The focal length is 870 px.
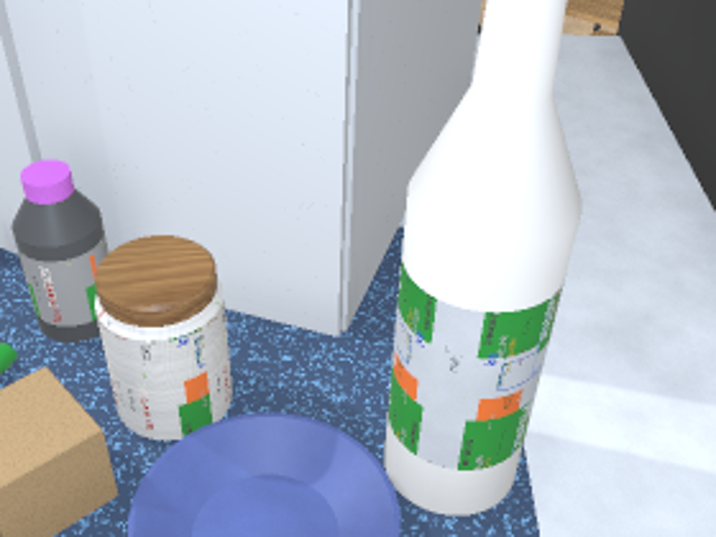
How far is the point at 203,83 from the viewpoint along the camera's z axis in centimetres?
49.9

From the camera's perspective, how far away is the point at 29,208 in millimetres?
522

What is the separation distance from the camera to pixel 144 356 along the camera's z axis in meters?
0.460

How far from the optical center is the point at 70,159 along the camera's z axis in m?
0.567

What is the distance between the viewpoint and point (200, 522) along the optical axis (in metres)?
0.461

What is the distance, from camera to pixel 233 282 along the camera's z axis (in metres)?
0.587
